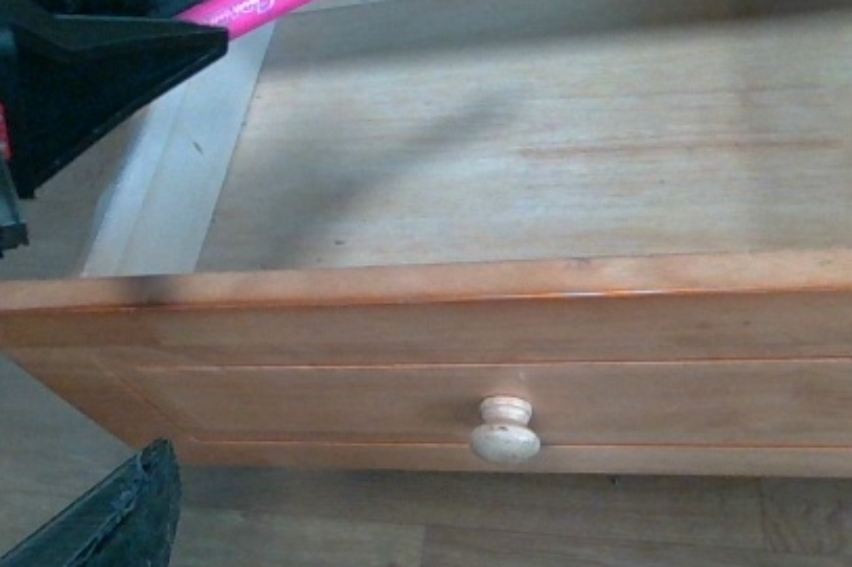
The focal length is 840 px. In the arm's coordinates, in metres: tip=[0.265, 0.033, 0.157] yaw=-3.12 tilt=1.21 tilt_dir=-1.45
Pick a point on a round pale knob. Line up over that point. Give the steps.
Round pale knob: at (503, 440)
Where the gripper would land: below the picture
Gap right in the picture ≈ -0.026 m
Gap up in the picture ≈ 0.087 m
Picture right, in the arm's axes = (cos(yaw), sin(yaw)) = (cos(-3.12), sin(-3.12)) = (-1.000, -0.022)
Picture up, in the arm's axes = (-sin(yaw), cos(yaw)) = (0.022, -1.000)
Move = gap right · picture right + gap up · picture up = -0.026 · (-1.000, -0.022) + 0.087 · (0.022, -1.000) = (0.028, -0.086) m
Goal = tip + move = (0.265, 0.033) + (0.028, -0.086) = (0.293, -0.053) m
Length of the move = √(0.028² + (-0.086)²) = 0.090 m
Lined up to begin with (within 0.02 m)? 0.090 ≥ 0.02, so no
